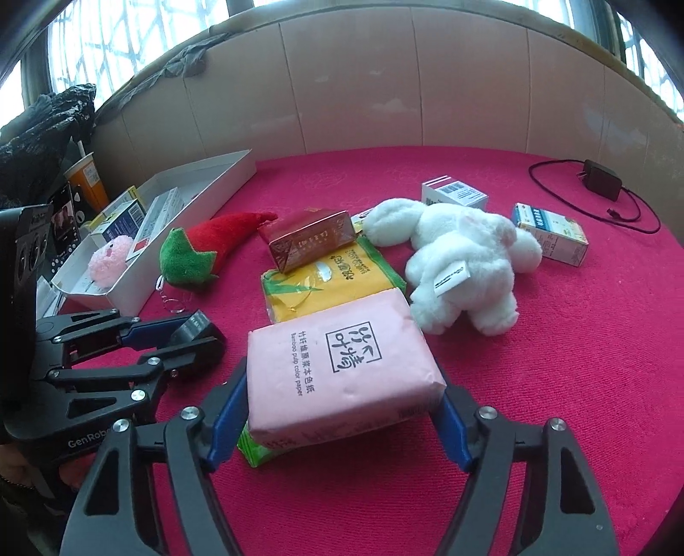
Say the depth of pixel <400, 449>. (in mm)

roughly 102 mm

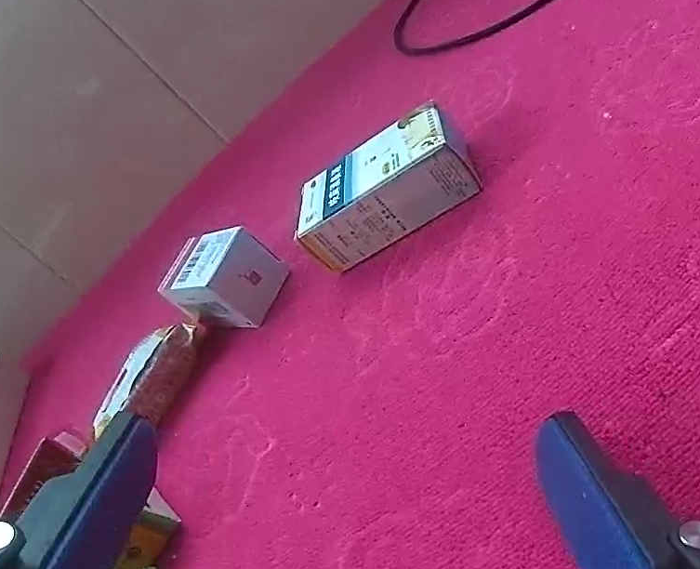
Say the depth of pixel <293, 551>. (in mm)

roughly 155 mm

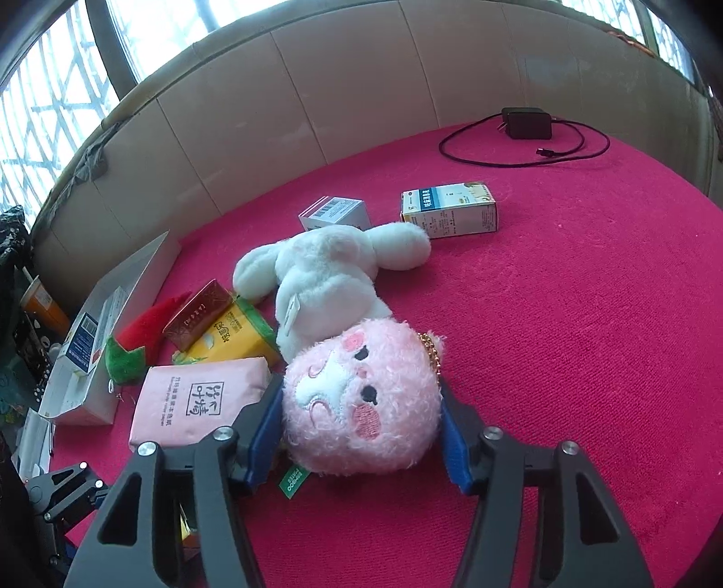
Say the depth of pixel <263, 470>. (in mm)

roughly 72 mm

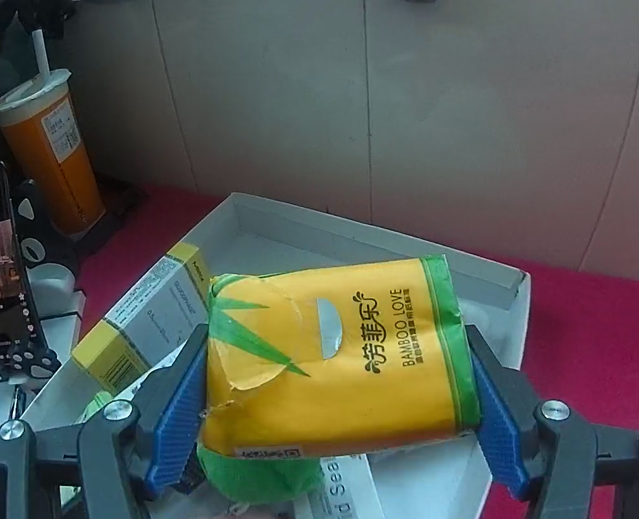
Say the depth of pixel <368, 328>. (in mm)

roughly 102 mm

